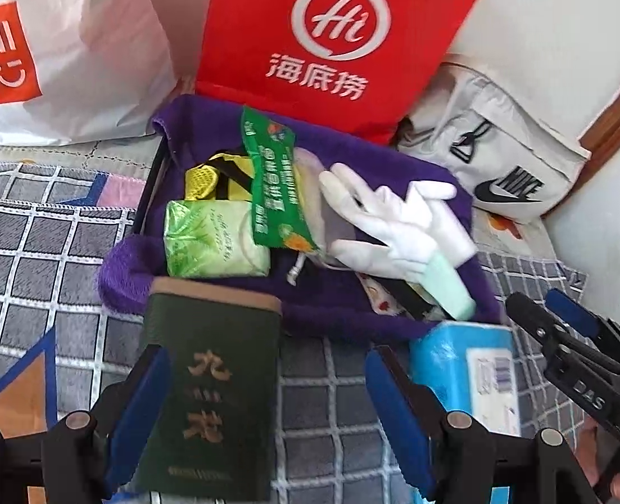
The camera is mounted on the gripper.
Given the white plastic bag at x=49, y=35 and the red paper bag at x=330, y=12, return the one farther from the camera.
red paper bag
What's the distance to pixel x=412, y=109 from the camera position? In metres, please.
0.379
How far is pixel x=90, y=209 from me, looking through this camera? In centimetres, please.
24.2
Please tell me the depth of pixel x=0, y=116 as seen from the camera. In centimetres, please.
19.0
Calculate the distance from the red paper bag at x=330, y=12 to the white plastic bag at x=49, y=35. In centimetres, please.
22.1
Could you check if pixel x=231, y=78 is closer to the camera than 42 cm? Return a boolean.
true
